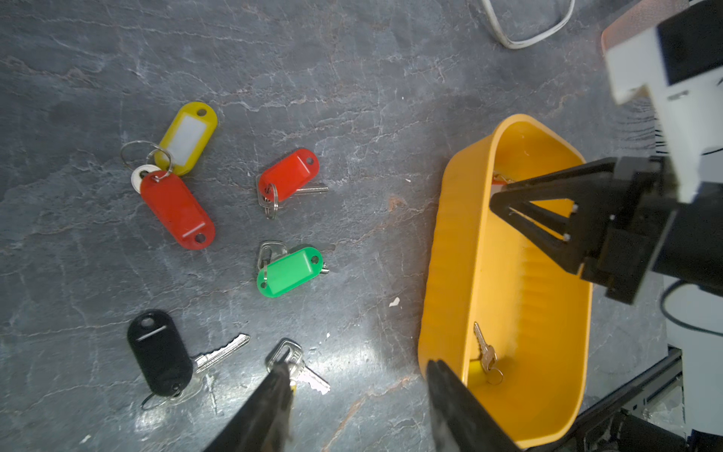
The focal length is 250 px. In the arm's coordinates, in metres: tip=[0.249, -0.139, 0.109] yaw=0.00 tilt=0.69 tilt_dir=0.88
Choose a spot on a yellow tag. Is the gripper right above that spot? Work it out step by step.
Yellow tag: at (186, 137)
Spot straight below the gripper: (294, 307)
Offset right in the image ~ -0.067 m
Offset up in the image ~ 0.106 m
Image right, in the arm's axes = (cos(yaw), sin(yaw)) = (cos(0.00), sin(0.00)) = (1.000, 0.000)
Image up, in the arm's axes = (-sin(yaw), cos(yaw)) = (0.000, 1.000)
Move = offset right * image right + offset up * image up = -0.067 * (1.000, 0.000) + 0.106 * (0.000, 1.000) = (-0.067, 0.106) m
Target = tip + move = (0.249, -0.139) + (-0.067, 0.106) = (0.182, -0.033) m
Distance to move = sqrt((-0.067)**2 + 0.106**2) = 0.125 m
Lined up (within 0.02 m)? 0.125 >= 0.02, so no
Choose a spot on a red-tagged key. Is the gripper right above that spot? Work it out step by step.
Red-tagged key: at (167, 195)
Spot straight below the gripper: (294, 307)
Offset right in the image ~ -0.076 m
Offset up in the image ~ 0.072 m
Image right, in the arm's axes = (cos(yaw), sin(yaw)) = (cos(0.00), sin(0.00)) = (1.000, 0.000)
Image up, in the arm's axes = (-sin(yaw), cos(yaw)) = (0.000, 1.000)
Move = offset right * image right + offset up * image up = -0.076 * (1.000, 0.000) + 0.072 * (0.000, 1.000) = (-0.076, 0.072) m
Target = tip + move = (0.249, -0.139) + (-0.076, 0.072) = (0.173, -0.067) m
Distance to move = sqrt((-0.076)**2 + 0.072**2) = 0.105 m
Lined up (within 0.02 m)? 0.105 >= 0.02, so no
